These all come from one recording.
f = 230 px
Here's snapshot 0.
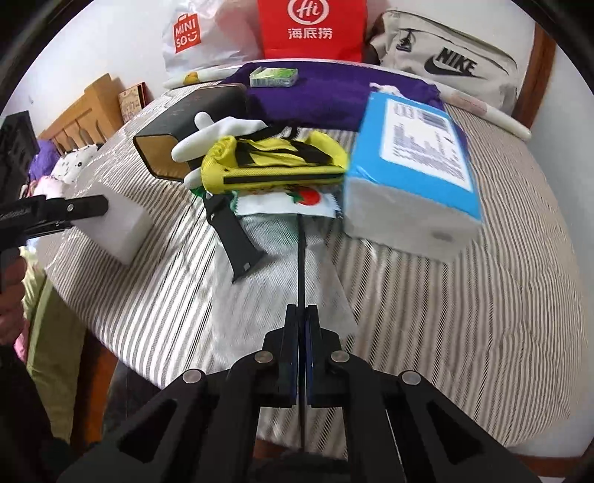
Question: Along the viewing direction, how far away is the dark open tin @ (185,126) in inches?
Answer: The depth is 6.3 inches.

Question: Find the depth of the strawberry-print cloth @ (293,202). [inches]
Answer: Approximately 5.5 inches.

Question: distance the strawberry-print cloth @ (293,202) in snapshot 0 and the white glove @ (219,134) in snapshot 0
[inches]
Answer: Just about 3.5 inches.

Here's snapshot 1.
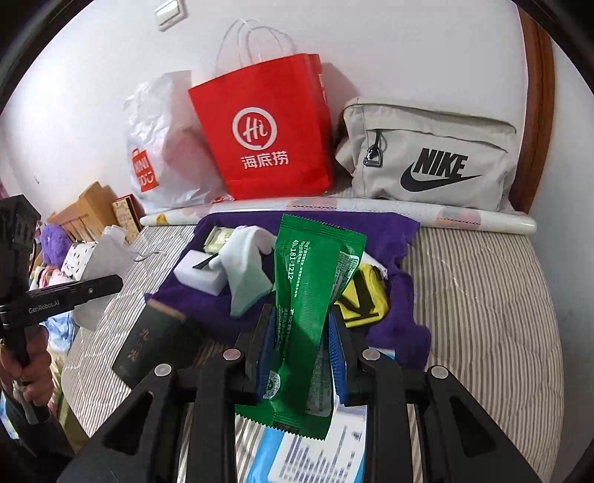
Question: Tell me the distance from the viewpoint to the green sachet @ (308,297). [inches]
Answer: Maybe 4.6 inches.

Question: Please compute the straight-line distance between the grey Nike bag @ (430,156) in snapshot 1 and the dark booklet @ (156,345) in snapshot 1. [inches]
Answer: My estimate is 17.9 inches.

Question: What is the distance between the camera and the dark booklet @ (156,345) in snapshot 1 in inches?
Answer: Close to 8.1 inches.

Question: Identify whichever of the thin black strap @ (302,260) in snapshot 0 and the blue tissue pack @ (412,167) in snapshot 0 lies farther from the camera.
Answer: It's the thin black strap.

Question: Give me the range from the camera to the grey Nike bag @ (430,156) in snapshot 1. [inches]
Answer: It's about 11.4 inches away.

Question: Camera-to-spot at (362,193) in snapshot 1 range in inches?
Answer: The depth is 14.9 inches.

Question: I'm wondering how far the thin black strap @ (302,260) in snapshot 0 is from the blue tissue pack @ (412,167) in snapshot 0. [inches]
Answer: That's roughly 3.5 inches.

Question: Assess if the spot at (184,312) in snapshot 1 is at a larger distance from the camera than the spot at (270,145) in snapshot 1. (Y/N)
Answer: N

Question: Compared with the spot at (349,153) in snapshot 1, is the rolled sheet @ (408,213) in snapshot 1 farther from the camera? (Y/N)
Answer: N

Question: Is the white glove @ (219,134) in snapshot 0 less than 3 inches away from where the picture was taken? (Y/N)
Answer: N

